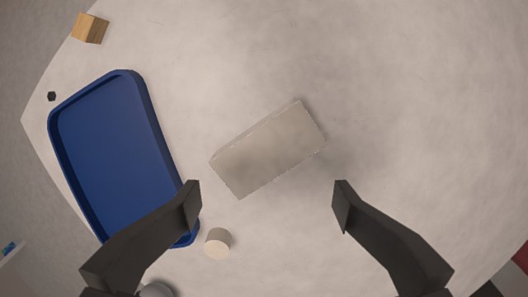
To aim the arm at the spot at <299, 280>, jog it 58 millimetres right and 246 millimetres down.
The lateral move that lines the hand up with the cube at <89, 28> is 222 millimetres left.
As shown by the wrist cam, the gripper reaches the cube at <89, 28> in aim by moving up.
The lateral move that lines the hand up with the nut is 353 millimetres left.
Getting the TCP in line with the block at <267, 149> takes 1 millimetre right and 5 millimetres up.
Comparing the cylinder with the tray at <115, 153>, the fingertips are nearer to the cylinder.
